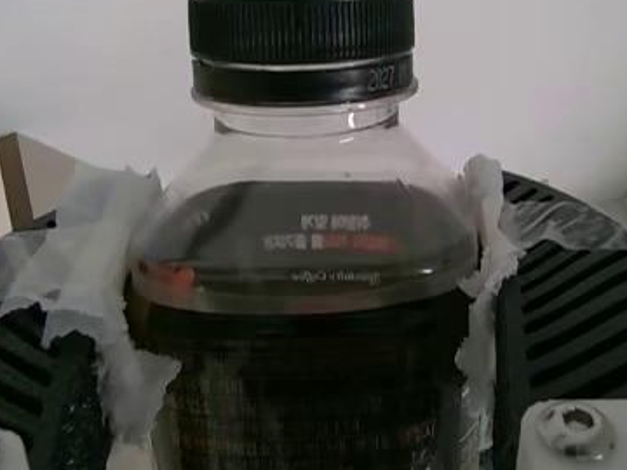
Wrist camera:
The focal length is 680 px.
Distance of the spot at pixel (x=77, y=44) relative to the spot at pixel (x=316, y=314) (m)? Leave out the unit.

0.670

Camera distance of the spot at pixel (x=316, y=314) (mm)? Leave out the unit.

91

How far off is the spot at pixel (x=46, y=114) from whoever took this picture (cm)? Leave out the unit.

77.8

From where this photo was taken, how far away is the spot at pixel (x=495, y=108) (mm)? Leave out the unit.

970

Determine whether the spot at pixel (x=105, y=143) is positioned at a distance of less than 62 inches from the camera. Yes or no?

Yes

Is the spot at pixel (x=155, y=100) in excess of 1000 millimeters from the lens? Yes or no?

No

